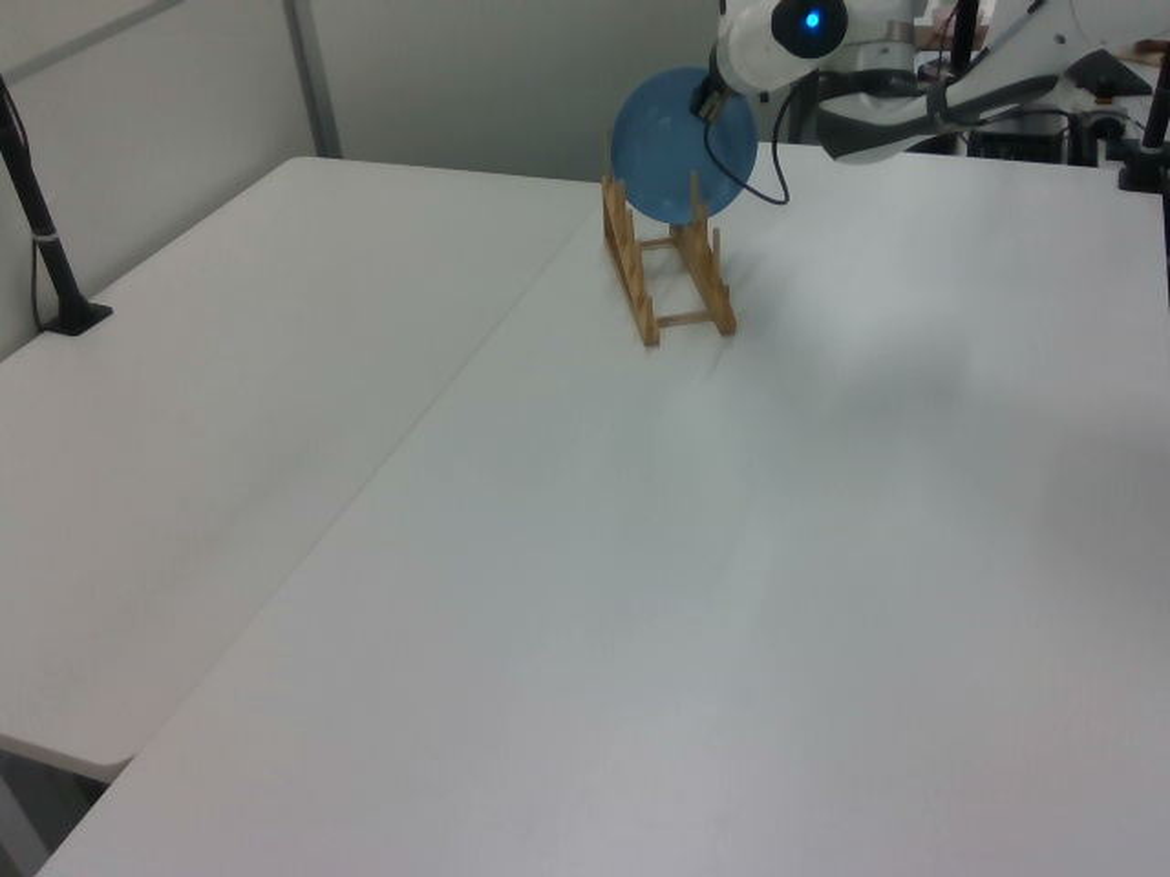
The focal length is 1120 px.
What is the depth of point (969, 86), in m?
1.029
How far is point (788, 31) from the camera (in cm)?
107.0
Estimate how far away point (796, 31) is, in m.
1.069
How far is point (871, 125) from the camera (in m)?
1.123
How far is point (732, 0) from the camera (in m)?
1.196
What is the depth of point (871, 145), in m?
1.134
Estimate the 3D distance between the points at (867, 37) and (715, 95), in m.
0.248
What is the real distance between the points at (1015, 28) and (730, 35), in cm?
31.6
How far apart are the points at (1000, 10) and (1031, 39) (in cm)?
4.0
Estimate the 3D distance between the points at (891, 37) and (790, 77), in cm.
10.6
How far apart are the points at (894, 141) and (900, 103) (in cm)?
4.0
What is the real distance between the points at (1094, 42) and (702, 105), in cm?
48.3
